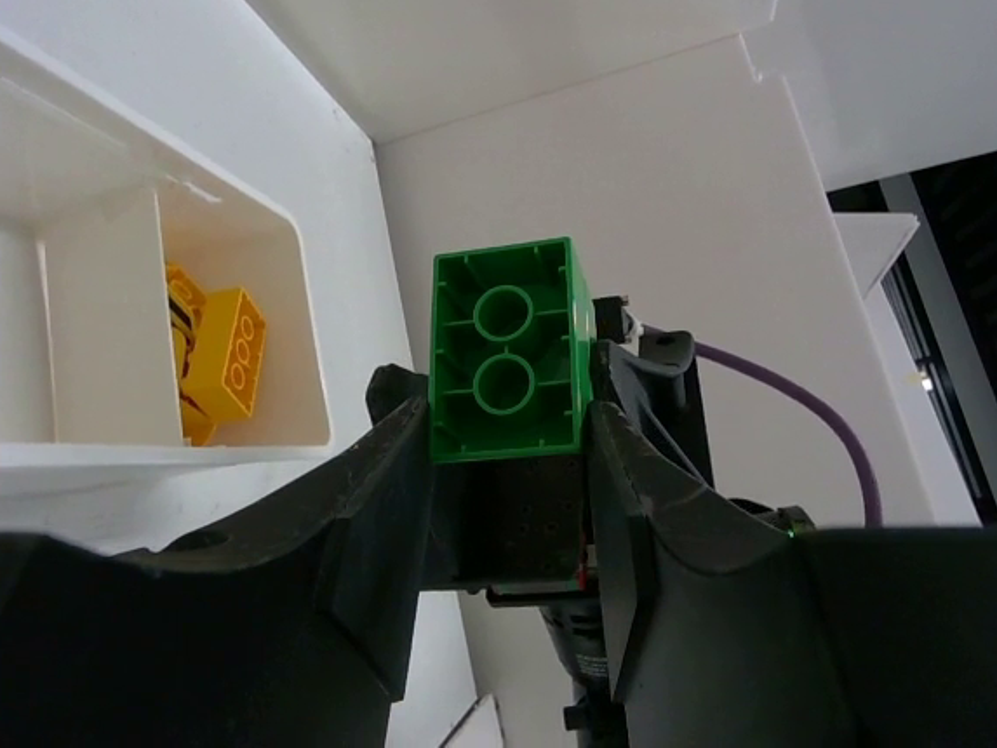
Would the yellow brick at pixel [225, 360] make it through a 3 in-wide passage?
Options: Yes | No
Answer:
Yes
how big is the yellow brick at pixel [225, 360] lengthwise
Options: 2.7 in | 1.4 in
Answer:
2.7 in
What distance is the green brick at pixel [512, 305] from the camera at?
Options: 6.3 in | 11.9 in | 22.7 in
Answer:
6.3 in
